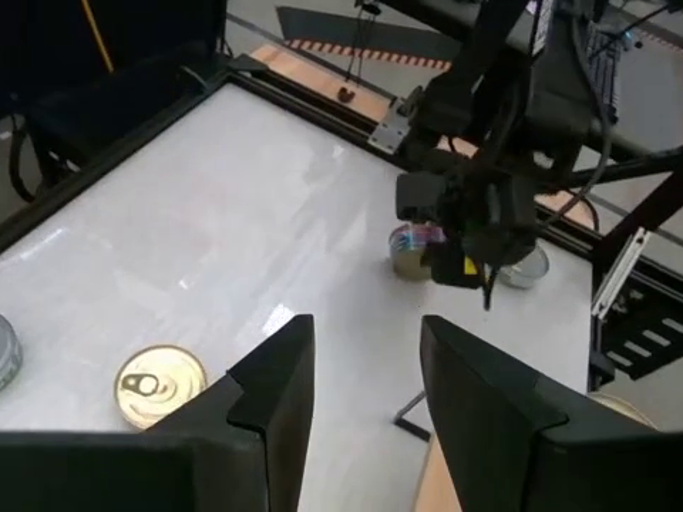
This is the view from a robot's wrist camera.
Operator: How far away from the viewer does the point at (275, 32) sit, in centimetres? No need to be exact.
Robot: 272 cm.
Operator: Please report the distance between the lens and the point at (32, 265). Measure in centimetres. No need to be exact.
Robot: 51 cm.
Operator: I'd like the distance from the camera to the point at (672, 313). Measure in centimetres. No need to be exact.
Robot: 80 cm.
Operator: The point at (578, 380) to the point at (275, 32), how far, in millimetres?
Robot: 2664 mm.
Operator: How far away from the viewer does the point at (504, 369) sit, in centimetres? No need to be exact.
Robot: 8 cm.
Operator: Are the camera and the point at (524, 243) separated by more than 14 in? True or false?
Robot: True.
